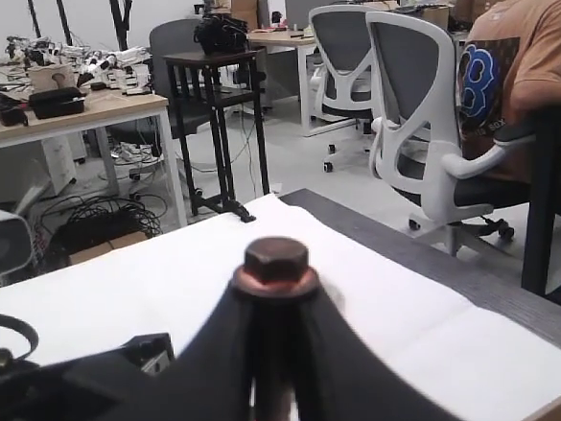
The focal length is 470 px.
I'd like the distance from the camera to the spot at pixel x=214, y=409. (in m) Return JSON. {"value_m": 0.07}
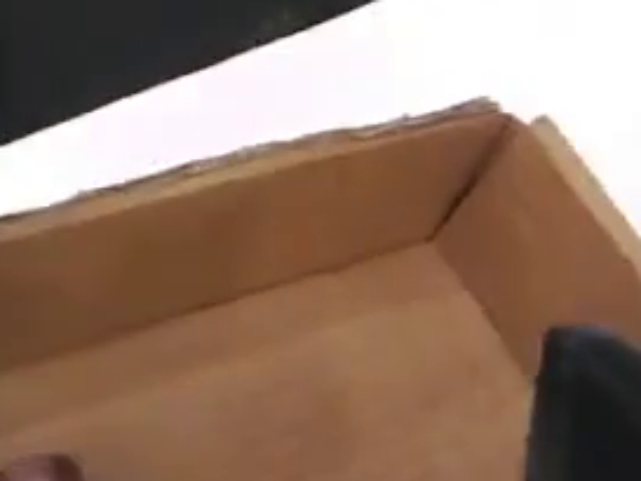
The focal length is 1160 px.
I'd like the distance from the camera to the spot at pixel x=73, y=45. (in m) Return JSON. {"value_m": 0.26}
